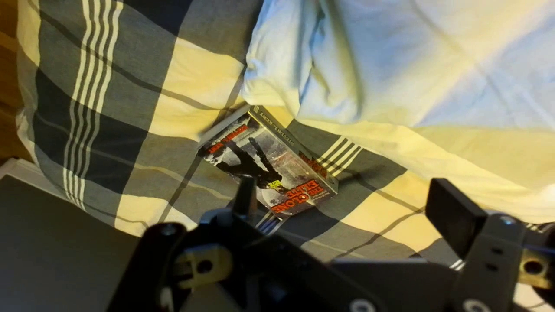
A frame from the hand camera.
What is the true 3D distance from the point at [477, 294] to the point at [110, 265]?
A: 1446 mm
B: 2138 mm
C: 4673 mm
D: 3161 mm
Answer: A
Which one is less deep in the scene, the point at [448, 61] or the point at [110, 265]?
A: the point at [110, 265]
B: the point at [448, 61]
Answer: B
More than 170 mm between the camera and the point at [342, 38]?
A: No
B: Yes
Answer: B
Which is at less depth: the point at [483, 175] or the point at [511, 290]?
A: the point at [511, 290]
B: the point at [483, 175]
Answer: A
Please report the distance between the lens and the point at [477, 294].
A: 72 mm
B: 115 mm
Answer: A
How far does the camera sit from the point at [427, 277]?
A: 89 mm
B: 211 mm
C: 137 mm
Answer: A
